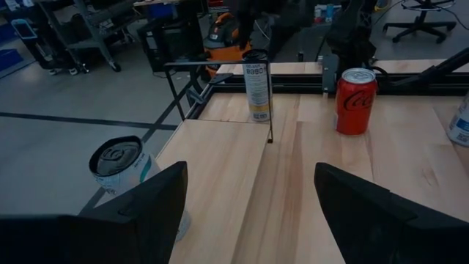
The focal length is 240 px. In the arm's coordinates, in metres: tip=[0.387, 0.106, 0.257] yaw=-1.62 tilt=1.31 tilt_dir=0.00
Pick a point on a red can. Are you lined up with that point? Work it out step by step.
Red can: pixel (357, 85)
Going straight down, the gripper lands: below the image
Offset right in the image ≈ 0.180 m
Offset up in the image ≈ 0.302 m
Image right, in the arm's axes = (cos(yaw), sin(yaw)) = (cos(-1.62), sin(-1.62)) = (-0.049, -0.999)
Image up, in the arm's axes = (-sin(yaw), cos(yaw)) = (0.999, -0.049)
Move = offset right × image right + offset up × image up = 0.180 × (-0.049, -0.999) + 0.302 × (0.999, -0.049) = (0.293, -0.195) m
Goal = tip + move = (0.387, 0.106) + (0.293, -0.195) = (0.680, -0.089) m
Distance to move = √(0.293² + (-0.195)²) = 0.352 m
Lined up (within 0.02 m)? 0.352 ≥ 0.02, so no
